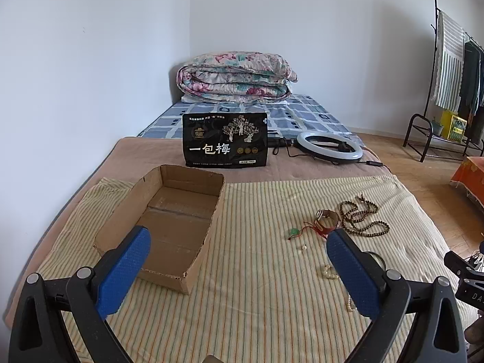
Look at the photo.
How far does the camera sit from the striped cloth at (x=261, y=308)?
[A] 26.2 cm
[B] 39.2 cm
=> [A]
width of the black snack bag?
[A] 7.6 cm
[B] 3.8 cm
[C] 15.4 cm
=> [C]
Estimate how far from the lens the cardboard box at (x=176, y=201) is.
[A] 45.4 cm
[B] 22.2 cm
[C] 92.9 cm
=> [A]
How far away from the viewer does the black snack bag sit?
[A] 28.1 cm
[B] 58.2 cm
=> [B]
The black snack bag, length end to end?
[A] 12.3 cm
[B] 84.1 cm
[C] 23.3 cm
[D] 44.3 cm
=> [C]
